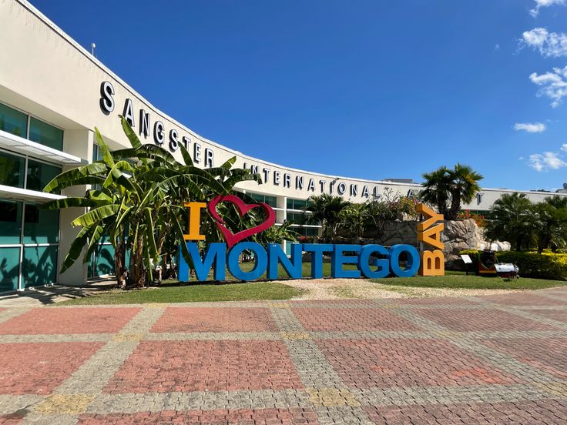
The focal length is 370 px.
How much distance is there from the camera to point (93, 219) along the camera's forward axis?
39.9ft

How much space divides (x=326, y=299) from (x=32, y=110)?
1203cm

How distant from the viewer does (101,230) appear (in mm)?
12531

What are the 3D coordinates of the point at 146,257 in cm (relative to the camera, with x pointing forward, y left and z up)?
(1327, 488, -161)

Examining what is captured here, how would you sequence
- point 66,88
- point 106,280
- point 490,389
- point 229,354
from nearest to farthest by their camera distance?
point 490,389 < point 229,354 < point 66,88 < point 106,280

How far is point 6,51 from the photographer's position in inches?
433

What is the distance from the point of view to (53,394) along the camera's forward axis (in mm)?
5012

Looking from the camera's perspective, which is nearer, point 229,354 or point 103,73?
point 229,354

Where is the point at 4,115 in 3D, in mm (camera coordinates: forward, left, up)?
(11992, 9006, 3143)

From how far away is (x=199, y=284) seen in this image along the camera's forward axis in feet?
52.1

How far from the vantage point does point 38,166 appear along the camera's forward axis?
44.9ft

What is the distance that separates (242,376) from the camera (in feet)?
19.0

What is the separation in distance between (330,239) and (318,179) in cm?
958

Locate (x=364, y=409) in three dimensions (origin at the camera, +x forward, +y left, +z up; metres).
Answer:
(4.77, -1.03, -2.54)

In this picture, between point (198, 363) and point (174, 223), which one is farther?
point (174, 223)

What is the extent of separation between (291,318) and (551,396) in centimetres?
570

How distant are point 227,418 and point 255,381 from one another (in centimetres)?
115

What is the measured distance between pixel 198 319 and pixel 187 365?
3.25 metres

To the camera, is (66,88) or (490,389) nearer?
(490,389)

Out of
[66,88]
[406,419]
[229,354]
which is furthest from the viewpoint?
[66,88]

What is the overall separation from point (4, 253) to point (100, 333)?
7.06 m

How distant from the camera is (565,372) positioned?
245 inches

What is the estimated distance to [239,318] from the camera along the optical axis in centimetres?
955
